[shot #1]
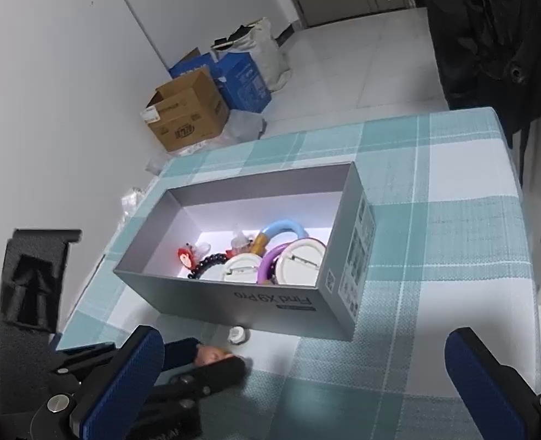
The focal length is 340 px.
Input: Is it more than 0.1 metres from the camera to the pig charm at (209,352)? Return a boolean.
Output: true
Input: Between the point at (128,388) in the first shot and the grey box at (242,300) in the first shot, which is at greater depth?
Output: grey box at (242,300) in the first shot
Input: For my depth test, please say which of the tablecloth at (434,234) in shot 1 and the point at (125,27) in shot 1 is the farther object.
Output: point at (125,27) in shot 1
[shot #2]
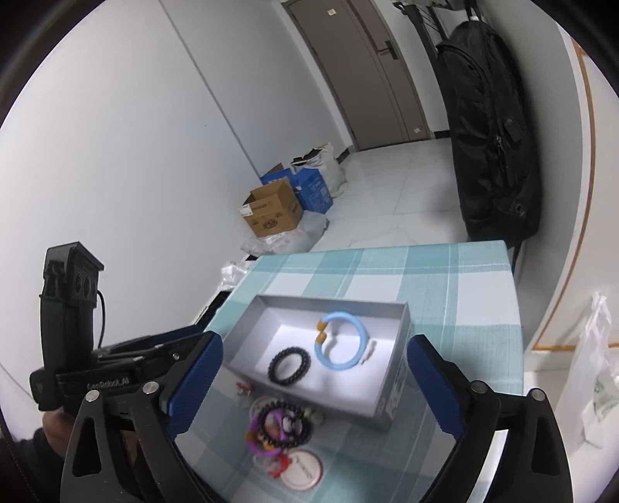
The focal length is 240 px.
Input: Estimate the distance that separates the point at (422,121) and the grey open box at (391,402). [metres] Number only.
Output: 2.451
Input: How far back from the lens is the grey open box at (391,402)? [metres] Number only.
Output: 0.154
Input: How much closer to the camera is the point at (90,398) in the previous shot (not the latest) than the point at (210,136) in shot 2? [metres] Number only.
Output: 0.988
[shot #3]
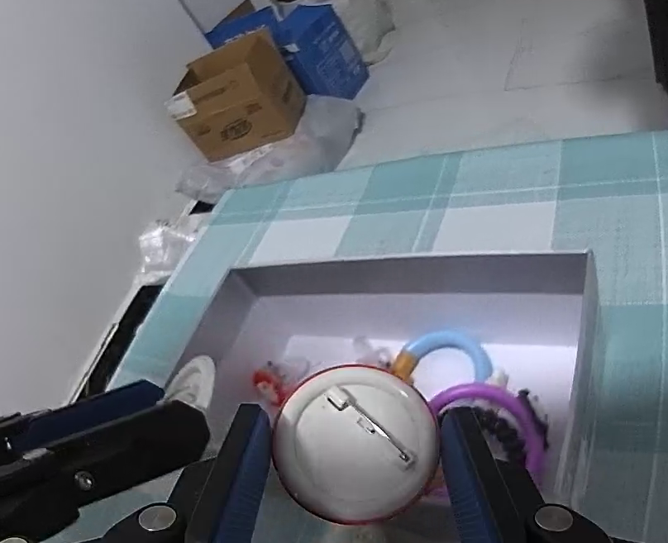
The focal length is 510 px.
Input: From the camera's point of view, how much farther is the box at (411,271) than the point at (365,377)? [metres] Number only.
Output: 0.084
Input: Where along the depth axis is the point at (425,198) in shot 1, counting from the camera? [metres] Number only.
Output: 0.240
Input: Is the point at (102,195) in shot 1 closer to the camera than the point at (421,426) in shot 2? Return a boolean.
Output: false
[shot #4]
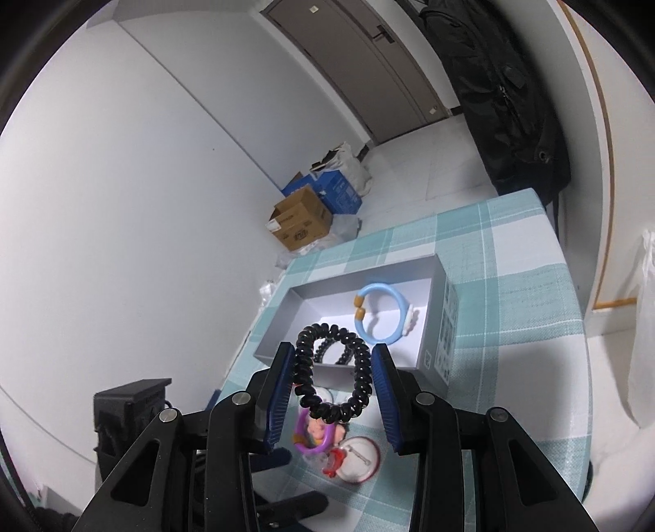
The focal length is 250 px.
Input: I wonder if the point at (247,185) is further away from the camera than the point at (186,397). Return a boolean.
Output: true
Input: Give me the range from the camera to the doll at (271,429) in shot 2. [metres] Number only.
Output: 0.184
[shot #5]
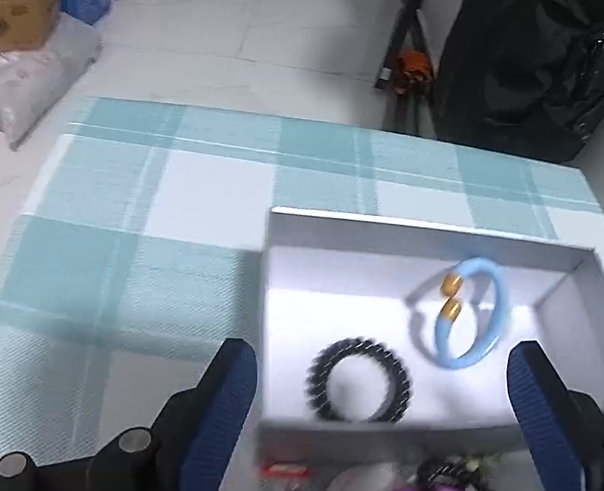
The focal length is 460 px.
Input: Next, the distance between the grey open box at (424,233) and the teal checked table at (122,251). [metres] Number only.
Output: 0.162
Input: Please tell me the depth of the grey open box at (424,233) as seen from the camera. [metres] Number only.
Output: 0.209
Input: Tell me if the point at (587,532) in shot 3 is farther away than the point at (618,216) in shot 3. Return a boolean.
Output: false
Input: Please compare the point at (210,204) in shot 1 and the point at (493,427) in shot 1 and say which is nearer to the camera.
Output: point at (493,427) in shot 1
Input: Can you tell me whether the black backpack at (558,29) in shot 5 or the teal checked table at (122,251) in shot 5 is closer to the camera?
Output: teal checked table
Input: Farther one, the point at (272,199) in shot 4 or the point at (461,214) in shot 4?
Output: point at (272,199) in shot 4
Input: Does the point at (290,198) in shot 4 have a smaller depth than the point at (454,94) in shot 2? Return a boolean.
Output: false
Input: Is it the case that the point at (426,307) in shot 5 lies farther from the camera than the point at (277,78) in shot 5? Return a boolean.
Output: false
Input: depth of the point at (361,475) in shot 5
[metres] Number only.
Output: 0.187
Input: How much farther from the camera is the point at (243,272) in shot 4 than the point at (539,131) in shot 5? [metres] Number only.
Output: 0.714
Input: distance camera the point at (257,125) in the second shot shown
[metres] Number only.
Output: 1.327
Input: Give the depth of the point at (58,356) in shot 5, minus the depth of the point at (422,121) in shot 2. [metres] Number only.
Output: -1.615
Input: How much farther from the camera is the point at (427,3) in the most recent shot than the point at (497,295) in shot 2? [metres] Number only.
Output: 1.055
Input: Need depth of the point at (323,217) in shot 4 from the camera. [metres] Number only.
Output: 1.228
